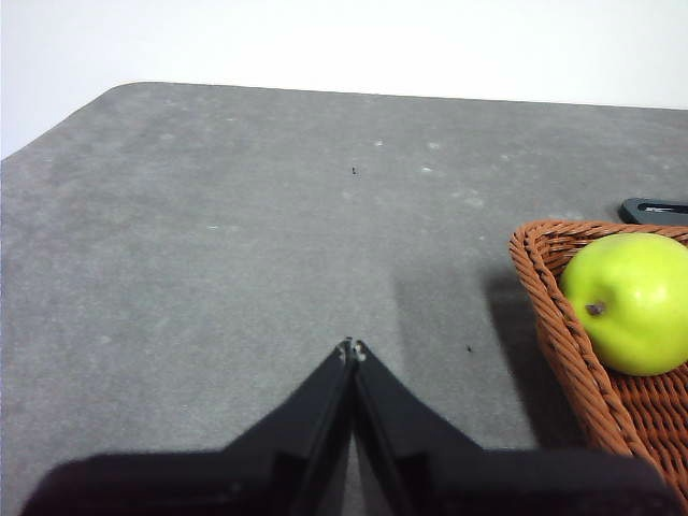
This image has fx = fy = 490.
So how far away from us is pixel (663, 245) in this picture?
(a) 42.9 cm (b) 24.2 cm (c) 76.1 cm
b
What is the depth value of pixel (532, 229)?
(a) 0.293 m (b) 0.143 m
a
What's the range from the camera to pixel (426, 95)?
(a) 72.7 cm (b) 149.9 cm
a
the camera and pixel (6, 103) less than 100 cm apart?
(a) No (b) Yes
b
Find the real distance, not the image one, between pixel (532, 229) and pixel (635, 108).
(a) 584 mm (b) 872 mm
a
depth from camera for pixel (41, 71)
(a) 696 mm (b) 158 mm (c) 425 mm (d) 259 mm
a
